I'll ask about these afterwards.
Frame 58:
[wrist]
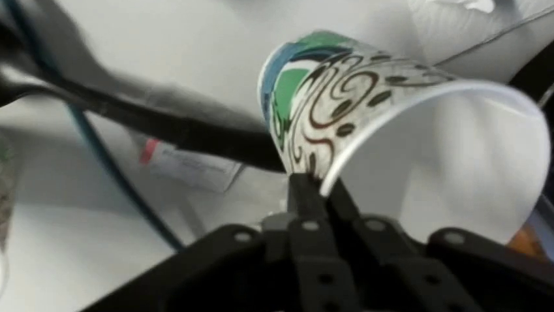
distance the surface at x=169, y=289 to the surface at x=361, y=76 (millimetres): 110
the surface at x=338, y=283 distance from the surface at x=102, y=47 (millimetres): 255
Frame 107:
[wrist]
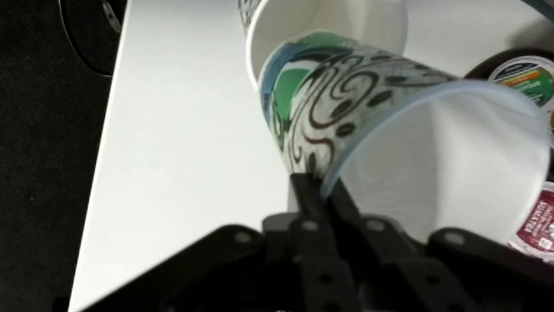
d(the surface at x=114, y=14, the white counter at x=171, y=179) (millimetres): 814
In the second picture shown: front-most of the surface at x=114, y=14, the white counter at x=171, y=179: white counter at x=171, y=179
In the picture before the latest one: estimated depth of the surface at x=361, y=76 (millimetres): 177
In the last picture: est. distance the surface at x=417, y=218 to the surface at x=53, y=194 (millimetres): 1304
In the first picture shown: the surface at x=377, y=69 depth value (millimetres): 177
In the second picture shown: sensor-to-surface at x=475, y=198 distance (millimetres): 206
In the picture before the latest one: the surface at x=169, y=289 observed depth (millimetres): 98
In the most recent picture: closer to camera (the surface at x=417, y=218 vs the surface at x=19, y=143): surface at x=417, y=218
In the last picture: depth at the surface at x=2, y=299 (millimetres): 1456
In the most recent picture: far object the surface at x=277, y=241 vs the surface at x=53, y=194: surface at x=53, y=194
